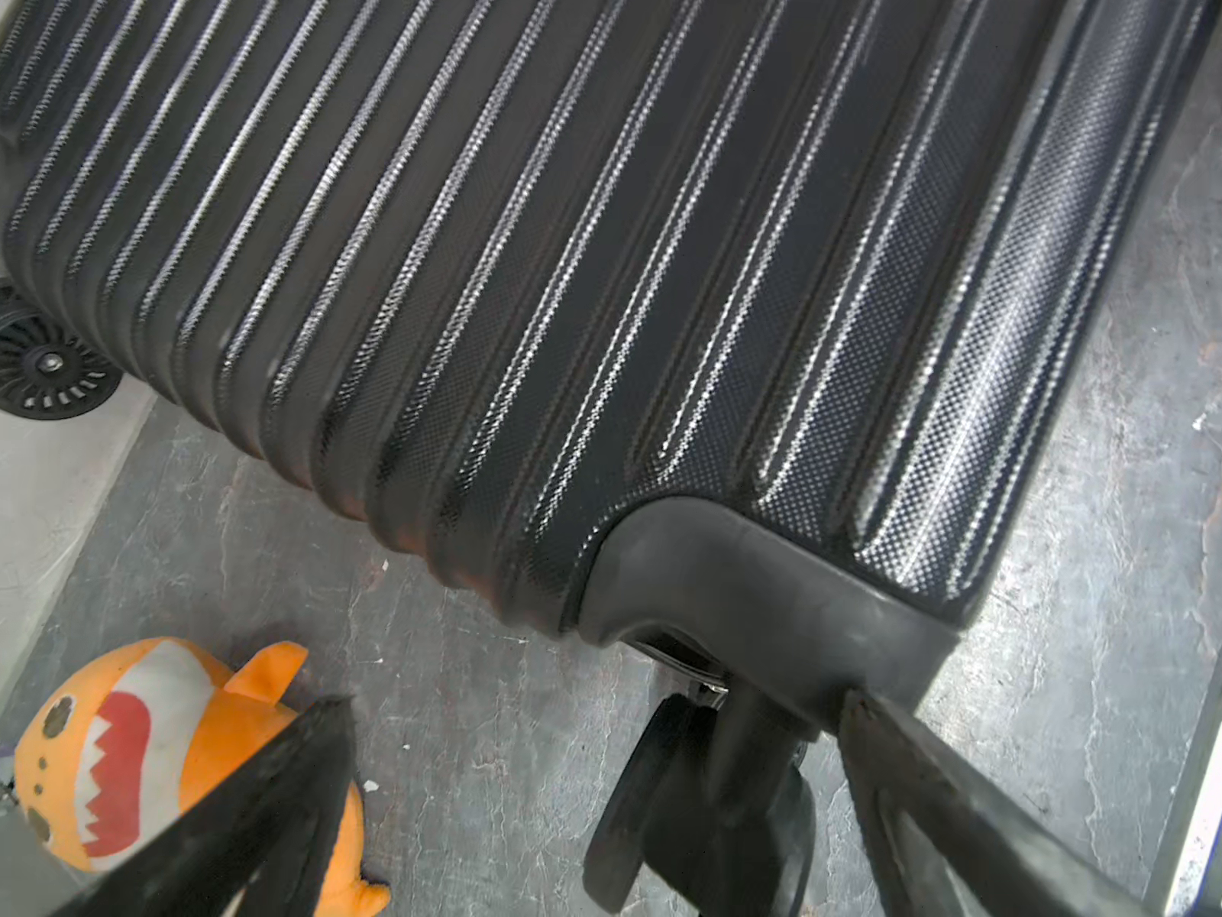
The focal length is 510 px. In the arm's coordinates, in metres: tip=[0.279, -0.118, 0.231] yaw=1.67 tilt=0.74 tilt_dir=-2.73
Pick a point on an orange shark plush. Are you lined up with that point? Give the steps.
Orange shark plush: pixel (152, 724)
Going straight down, the gripper lands at: (605, 724)
Offset right in the picture ~ -0.303 m
Offset up in the picture ~ -0.051 m
Picture right, in the arm's axes = (cos(yaw), sin(yaw)) = (cos(1.67), sin(1.67)) = (-0.099, 0.995)
Picture up, in the arm's axes = (-sin(yaw), cos(yaw)) = (-0.995, -0.099)
Move = offset right * picture right + offset up * picture up = -0.303 * (-0.099, 0.995) + (-0.051) * (-0.995, -0.099) = (0.081, -0.296) m
Goal = tip + move = (0.279, -0.118) + (0.081, -0.296) = (0.360, -0.414) m
Distance to move = sqrt(0.081**2 + (-0.296)**2) = 0.307 m
Lined up (within 0.02 m)? 0.307 >= 0.02, so no
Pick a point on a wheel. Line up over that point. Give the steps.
Wheel: pixel (30, 367)
Going straight down, the gripper lands at: (605, 724)
Offset right in the picture ~ -0.274 m
Offset up in the picture ~ 0.112 m
Picture right, in the arm's axes = (cos(yaw), sin(yaw)) = (cos(1.67), sin(1.67)) = (-0.099, 0.995)
Picture up, in the arm's axes = (-sin(yaw), cos(yaw)) = (-0.995, -0.099)
Move = offset right * picture right + offset up * picture up = -0.274 * (-0.099, 0.995) + 0.112 * (-0.995, -0.099) = (-0.084, -0.284) m
Goal = tip + move = (0.279, -0.118) + (-0.084, -0.284) = (0.195, -0.402) m
Distance to move = sqrt((-0.084)**2 + (-0.284)**2) = 0.296 m
Lined up before moving (within 0.02 m)? 0.296 >= 0.02, so no
